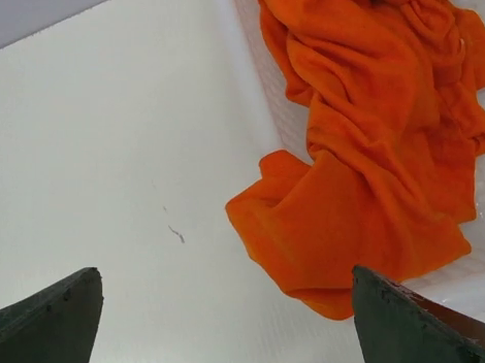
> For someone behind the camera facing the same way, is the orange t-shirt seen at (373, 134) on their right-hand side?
yes
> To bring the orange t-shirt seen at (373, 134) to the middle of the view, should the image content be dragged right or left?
left
